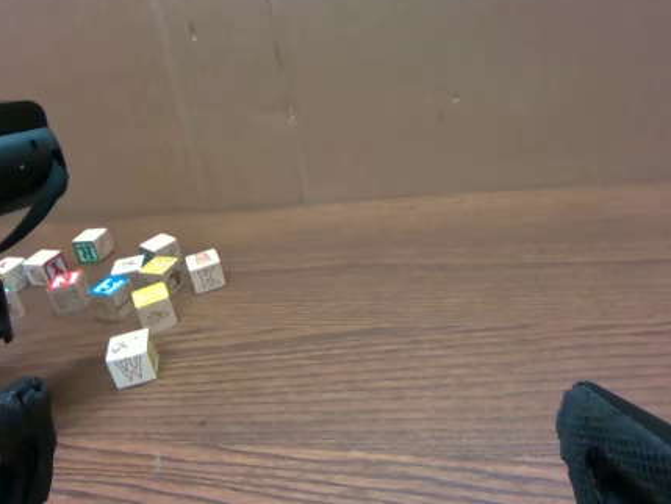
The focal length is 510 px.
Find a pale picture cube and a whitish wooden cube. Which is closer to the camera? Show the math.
Pale picture cube: pixel (94, 243), depth ≈ 58.7 cm
Whitish wooden cube: pixel (132, 356), depth ≈ 37.9 cm
Comparison: 37.9 < 58.7
Answer: whitish wooden cube
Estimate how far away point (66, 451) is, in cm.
34.0
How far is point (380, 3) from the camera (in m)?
0.543
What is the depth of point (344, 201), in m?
0.651
